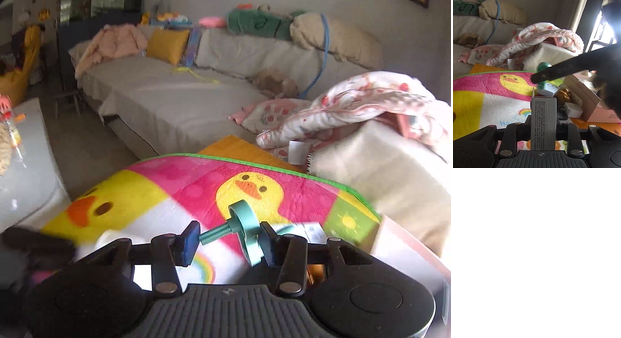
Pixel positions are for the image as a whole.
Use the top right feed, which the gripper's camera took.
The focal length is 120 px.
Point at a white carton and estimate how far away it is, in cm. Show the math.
Location: (543, 119)
Opposite edges: (530, 123), (556, 124)
Apparent size = sqrt((556 - 530)^2 + (124 - 123)^2) = 26 px
Physical size ≈ 2.1 cm
Depth = focal length * physical size / apparent size = 120 * 2.1 / 26 = 9.7 cm
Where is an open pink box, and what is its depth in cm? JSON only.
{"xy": [593, 108], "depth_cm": 26.5}
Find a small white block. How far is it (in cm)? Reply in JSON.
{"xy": [572, 111], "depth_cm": 26.9}
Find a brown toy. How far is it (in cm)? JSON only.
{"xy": [563, 93], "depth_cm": 30.8}
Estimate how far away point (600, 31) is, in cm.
241.4
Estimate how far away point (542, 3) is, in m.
1.05
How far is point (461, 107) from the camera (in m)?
0.17
